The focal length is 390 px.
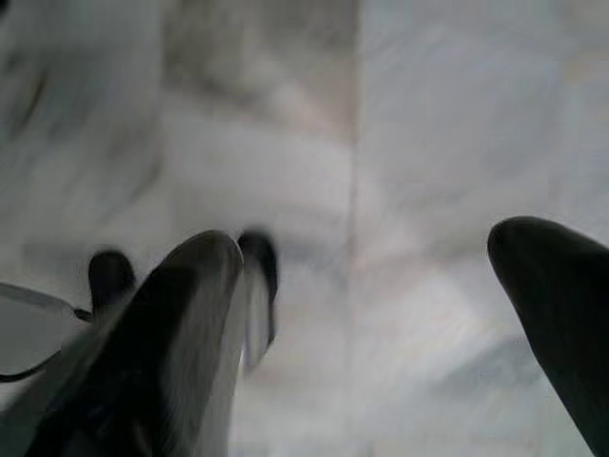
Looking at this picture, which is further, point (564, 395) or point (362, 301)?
point (362, 301)

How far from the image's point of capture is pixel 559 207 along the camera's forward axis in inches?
23.12

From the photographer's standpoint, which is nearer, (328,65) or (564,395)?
(564,395)

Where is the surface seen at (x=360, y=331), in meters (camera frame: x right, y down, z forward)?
(0.087, 0.175, 0.629)

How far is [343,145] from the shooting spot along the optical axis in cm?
58.5

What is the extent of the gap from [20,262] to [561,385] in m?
0.777

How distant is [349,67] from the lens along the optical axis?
56.8 cm

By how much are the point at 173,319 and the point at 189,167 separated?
0.573 metres

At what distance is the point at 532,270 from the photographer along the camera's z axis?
0.276ft

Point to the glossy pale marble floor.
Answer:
[457,125]

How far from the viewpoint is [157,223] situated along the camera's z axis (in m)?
0.617

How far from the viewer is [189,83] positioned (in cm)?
58.4

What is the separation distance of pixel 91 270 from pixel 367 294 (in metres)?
0.425

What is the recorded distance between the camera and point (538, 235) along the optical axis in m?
0.086

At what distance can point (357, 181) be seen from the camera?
592 millimetres

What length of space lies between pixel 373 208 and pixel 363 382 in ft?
0.966

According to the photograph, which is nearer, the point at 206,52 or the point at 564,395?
the point at 564,395

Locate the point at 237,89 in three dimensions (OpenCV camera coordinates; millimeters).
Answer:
(-106, -205, 580)
